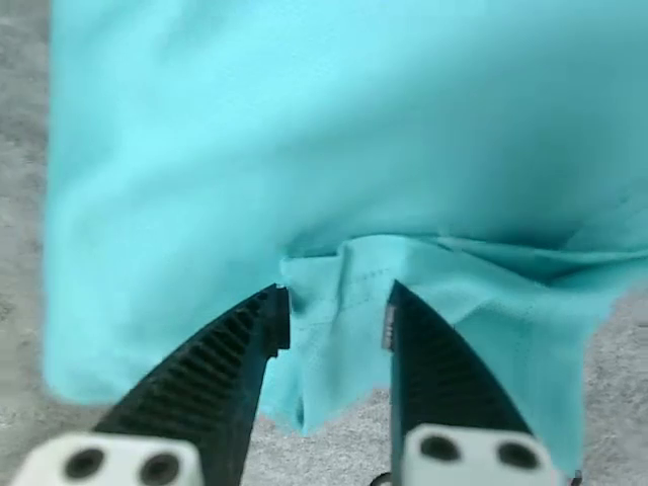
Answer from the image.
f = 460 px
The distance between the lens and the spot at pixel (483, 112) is 0.121 m.
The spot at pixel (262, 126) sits 0.121 m from the camera.
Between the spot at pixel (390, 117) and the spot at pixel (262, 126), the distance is 0.034 m.
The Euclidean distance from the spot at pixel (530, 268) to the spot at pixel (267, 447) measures 0.152 m.
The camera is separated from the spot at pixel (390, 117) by 0.121 m.
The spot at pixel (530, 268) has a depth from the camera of 0.146 m.
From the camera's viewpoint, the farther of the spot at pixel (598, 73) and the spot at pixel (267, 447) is the spot at pixel (267, 447).
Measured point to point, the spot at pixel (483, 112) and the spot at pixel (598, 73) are 0.029 m apart.
